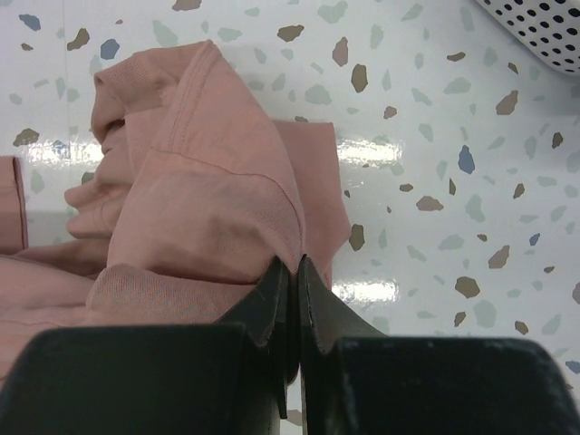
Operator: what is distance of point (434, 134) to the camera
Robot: 27.0 centimeters.
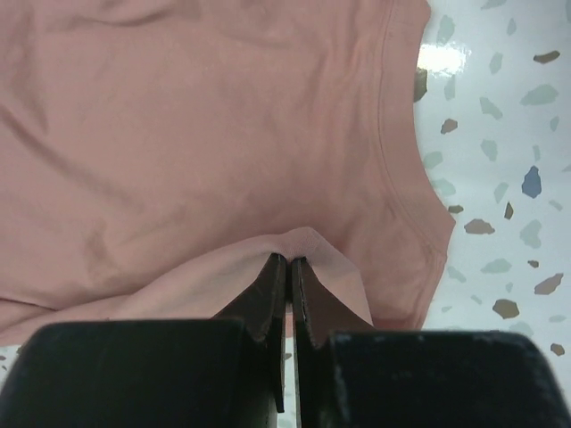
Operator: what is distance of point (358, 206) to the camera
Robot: 25.1 centimeters.
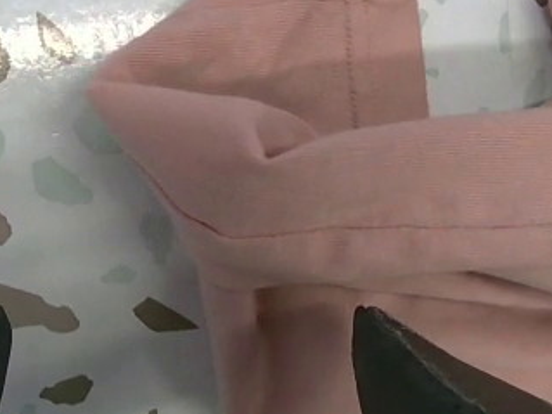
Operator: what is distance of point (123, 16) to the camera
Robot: 16.9 centimeters.
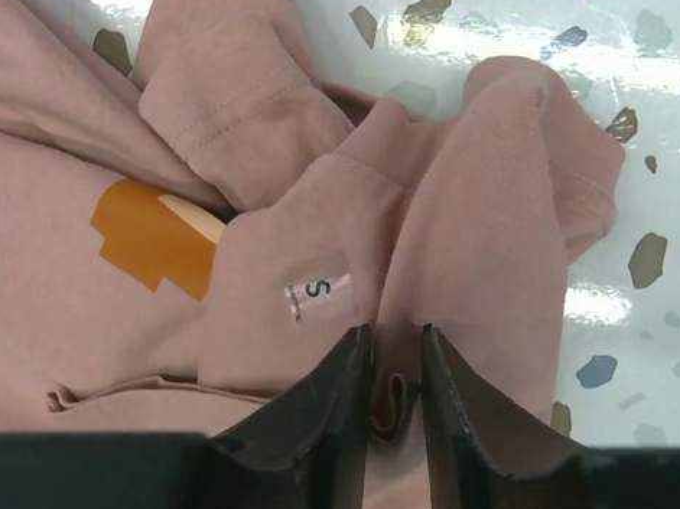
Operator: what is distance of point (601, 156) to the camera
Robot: 16.5 centimeters.
